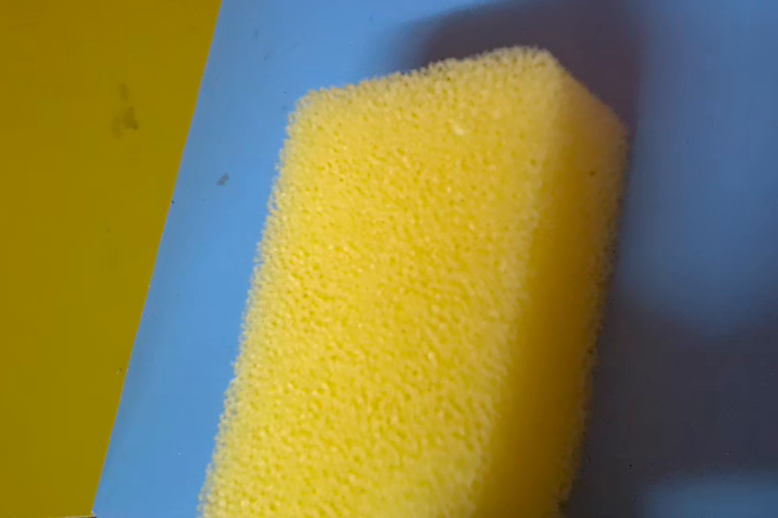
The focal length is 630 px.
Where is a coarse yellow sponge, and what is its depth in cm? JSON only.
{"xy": [409, 311], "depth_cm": 10.1}
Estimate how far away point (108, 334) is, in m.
0.212
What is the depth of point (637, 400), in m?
0.102
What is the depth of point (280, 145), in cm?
18.9
